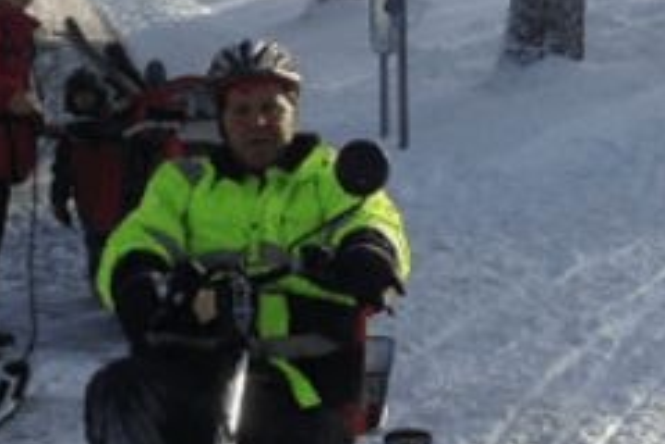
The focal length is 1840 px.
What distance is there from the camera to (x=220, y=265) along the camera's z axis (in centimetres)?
467

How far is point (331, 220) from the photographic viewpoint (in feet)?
15.5

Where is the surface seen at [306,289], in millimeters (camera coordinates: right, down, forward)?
(-66, 172, 4674)

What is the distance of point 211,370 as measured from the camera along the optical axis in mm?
4670

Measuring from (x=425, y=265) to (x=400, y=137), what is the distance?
3366mm

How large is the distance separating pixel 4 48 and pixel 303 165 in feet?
12.6

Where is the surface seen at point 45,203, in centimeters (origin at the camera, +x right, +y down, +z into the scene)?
(-205, -12, 1334)

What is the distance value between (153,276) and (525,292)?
18.5 feet

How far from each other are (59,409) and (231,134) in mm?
3463

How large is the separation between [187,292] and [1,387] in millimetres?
3865

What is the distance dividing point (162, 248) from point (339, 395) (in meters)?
0.59

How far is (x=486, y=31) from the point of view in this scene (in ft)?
64.9

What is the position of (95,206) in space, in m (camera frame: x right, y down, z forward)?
(-1.23, -0.08, 9.70)

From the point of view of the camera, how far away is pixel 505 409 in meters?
8.01

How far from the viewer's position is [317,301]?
4.75 metres

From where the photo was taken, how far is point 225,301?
444 cm

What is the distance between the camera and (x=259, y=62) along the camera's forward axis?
492 cm

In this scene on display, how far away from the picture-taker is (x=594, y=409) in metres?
7.95
